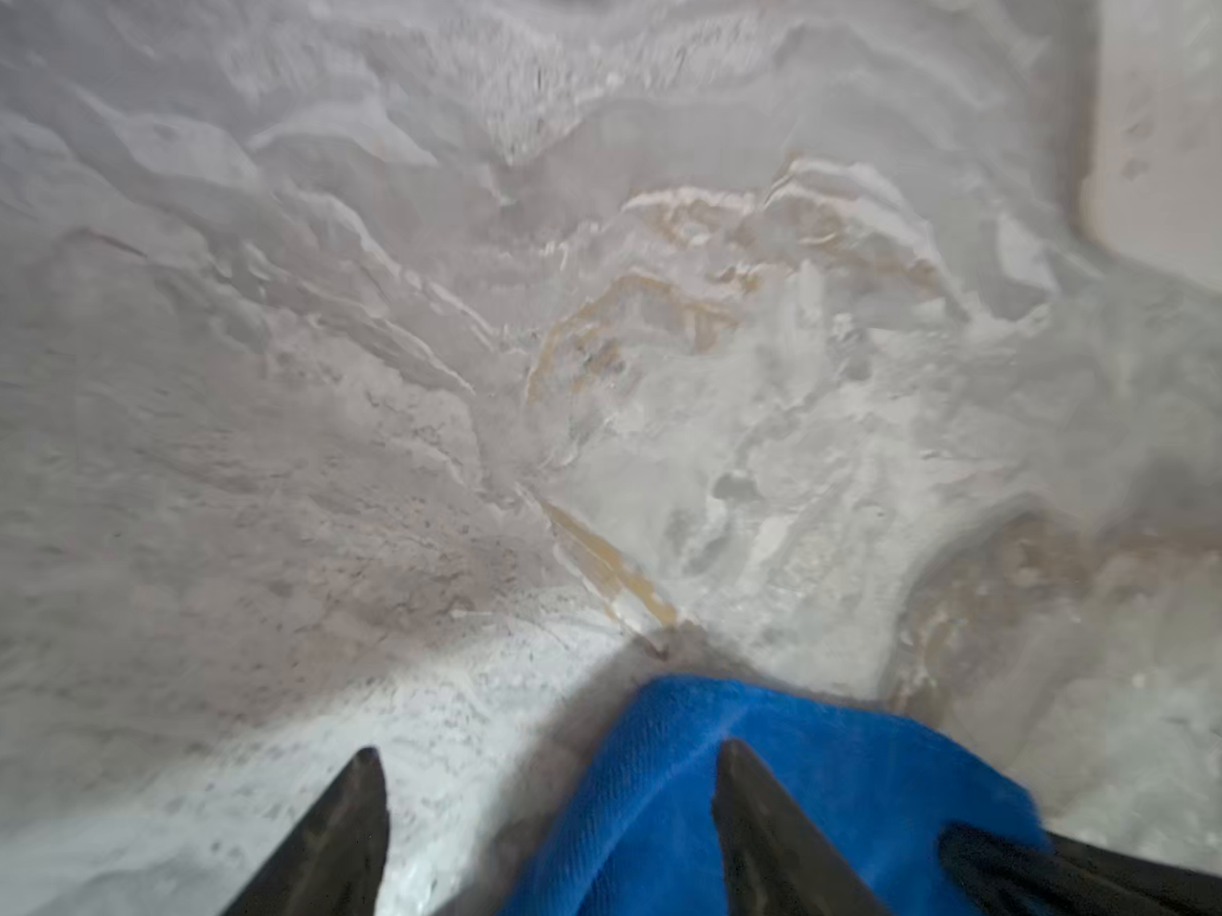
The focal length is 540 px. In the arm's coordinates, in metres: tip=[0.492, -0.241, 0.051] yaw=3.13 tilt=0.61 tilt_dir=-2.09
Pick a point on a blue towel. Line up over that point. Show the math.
Blue towel: at (627, 860)
Spot straight below the gripper: (497, 704)
Offset right in the picture ≈ 0.031 m
Offset up in the picture ≈ -0.038 m
Picture right, in the arm's axes = (cos(yaw), sin(yaw)) = (cos(3.13), sin(3.13)) = (-1.000, 0.012)
Picture up, in the arm's axes = (-sin(yaw), cos(yaw)) = (-0.012, -1.000)
Move = offset right × picture right + offset up × picture up = 0.031 × (-1.000, 0.012) + (-0.038) × (-0.012, -1.000) = (-0.031, 0.038) m
Target = tip + move = (0.492, -0.241) + (-0.031, 0.038) = (0.461, -0.203) m
Distance to move = √((-0.031)² + 0.038²) = 0.049 m
Already lined up (within 0.02 m)? 0.049 ≥ 0.02, so no
